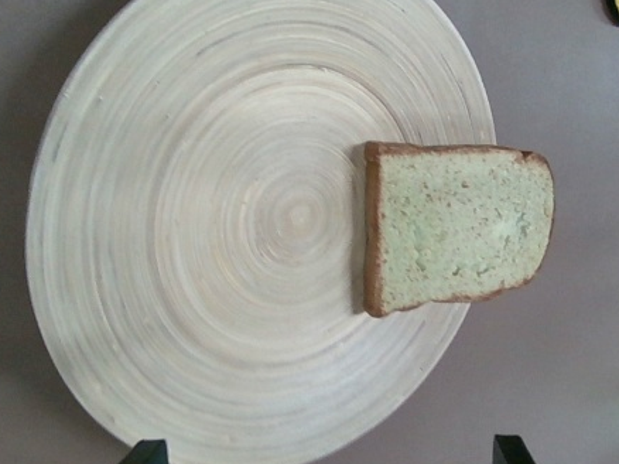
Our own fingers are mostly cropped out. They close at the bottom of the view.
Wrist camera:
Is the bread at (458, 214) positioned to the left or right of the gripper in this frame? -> right
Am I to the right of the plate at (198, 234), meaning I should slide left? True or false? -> true
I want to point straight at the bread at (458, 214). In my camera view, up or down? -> up
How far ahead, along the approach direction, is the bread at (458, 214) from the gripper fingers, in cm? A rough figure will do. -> 22 cm
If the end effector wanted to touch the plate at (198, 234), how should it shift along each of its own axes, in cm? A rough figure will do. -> left by 8 cm, then up by 5 cm, then forward by 14 cm
